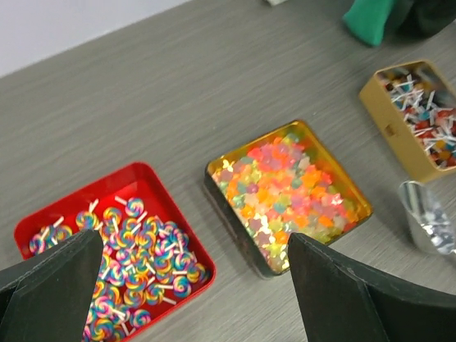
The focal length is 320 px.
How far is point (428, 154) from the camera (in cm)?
50.4
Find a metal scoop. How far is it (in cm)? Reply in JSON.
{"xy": [432, 231], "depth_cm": 43.6}
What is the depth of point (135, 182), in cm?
45.8
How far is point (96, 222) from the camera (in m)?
0.43
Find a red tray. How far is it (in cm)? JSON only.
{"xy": [137, 180], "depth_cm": 45.6}
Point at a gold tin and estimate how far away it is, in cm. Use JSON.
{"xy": [321, 157], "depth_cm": 46.9}
